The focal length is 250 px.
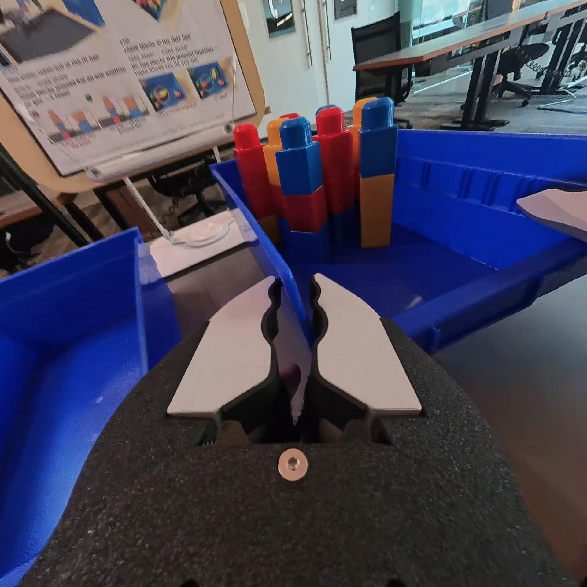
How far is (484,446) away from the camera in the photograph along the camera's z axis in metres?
0.056

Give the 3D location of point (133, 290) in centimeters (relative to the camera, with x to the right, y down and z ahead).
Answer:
(-22.5, -0.4, 34.6)

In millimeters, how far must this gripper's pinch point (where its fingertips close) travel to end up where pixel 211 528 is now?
114

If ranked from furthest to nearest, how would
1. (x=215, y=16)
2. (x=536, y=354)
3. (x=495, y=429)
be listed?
1. (x=215, y=16)
2. (x=536, y=354)
3. (x=495, y=429)

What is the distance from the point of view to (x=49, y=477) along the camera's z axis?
211 millimetres

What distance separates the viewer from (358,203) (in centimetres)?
28.2

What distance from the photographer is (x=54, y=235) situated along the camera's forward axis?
2.952 meters

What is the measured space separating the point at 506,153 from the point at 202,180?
188.6 centimetres

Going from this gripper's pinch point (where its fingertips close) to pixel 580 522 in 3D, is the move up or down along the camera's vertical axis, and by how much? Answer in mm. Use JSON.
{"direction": "down", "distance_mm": 133}

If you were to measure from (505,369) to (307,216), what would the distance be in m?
0.214

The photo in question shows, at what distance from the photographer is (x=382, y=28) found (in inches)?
85.89

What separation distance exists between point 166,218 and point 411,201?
9.389ft

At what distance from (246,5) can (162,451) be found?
5.052m

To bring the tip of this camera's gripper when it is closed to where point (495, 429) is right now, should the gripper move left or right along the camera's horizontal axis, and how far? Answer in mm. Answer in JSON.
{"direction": "right", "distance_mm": 140}

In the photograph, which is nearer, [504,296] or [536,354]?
[504,296]

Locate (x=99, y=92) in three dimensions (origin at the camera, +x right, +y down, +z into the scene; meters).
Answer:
(-0.243, -0.251, 0.308)

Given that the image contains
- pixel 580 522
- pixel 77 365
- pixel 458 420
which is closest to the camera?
pixel 458 420

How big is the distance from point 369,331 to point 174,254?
0.447m

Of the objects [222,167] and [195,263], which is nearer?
[222,167]

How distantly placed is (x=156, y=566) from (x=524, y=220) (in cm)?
26.8

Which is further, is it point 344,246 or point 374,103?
point 344,246

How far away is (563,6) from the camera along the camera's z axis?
1.873m

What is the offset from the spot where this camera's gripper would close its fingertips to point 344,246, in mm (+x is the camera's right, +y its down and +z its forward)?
(61, -48, 150)

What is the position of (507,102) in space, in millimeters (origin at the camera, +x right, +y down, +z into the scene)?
(2500, -2232, 2875)

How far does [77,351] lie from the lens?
1.052ft

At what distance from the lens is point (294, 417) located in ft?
0.668

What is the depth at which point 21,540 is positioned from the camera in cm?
18.2
